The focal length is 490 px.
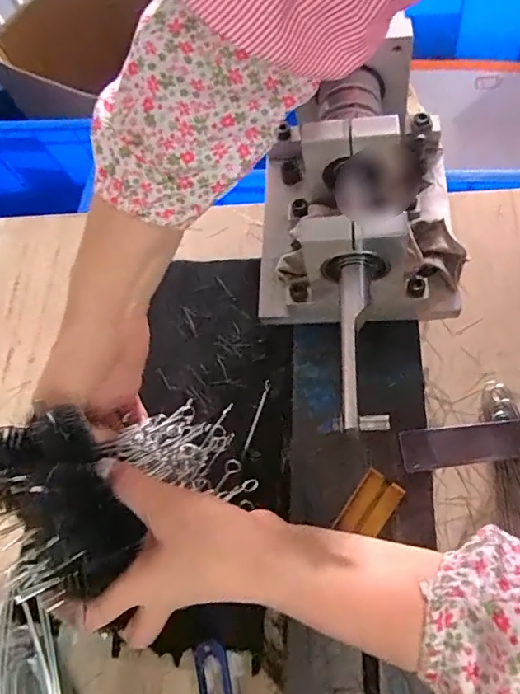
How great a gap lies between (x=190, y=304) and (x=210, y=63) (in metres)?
0.224

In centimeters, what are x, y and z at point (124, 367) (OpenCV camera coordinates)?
(-9.3, 1.2, 36.8)

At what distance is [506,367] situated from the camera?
1.302ft

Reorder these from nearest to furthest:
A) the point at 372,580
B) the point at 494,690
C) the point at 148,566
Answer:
1. the point at 494,690
2. the point at 372,580
3. the point at 148,566

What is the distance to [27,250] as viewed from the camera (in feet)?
1.752

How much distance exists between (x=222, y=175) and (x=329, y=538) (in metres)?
0.223

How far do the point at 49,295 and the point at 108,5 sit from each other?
51.62 inches

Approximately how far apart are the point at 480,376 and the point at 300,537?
0.719ft

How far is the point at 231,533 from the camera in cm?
27.9

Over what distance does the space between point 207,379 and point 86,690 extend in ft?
0.776

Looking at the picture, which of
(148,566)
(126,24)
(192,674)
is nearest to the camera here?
(148,566)

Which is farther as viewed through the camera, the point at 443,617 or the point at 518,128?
the point at 518,128

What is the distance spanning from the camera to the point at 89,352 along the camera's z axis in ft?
1.107

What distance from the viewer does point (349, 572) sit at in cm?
25.4

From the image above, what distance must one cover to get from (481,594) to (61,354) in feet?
0.891

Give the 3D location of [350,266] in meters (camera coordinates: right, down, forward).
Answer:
(0.056, -0.049, 0.282)

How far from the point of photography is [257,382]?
426 millimetres

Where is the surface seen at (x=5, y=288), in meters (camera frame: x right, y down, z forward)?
(-0.254, -0.064, 0.527)

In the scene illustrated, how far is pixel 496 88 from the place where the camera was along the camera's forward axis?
0.758 metres

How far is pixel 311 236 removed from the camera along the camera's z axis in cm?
26.6

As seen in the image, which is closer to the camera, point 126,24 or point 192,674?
point 192,674

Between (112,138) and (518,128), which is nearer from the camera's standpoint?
(112,138)

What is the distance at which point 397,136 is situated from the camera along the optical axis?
27.8 cm
